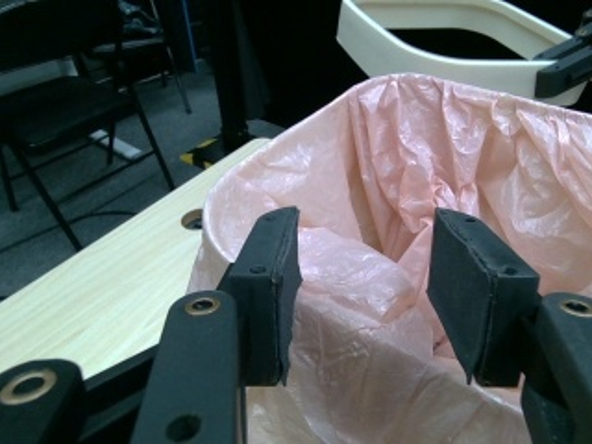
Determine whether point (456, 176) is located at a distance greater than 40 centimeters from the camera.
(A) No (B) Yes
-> (A) No
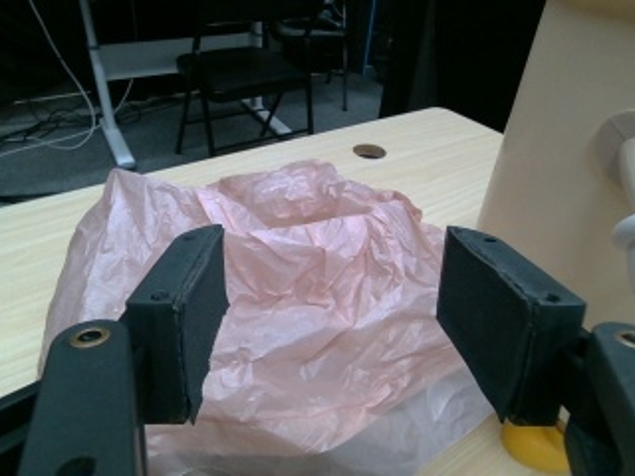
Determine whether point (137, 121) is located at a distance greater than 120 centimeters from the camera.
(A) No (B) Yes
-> (B) Yes
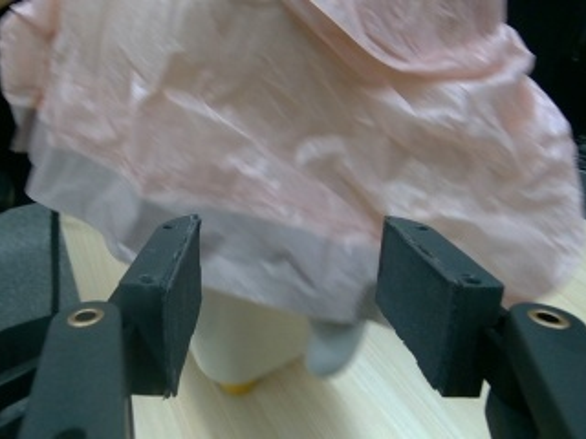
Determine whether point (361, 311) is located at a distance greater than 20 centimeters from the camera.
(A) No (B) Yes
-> (A) No
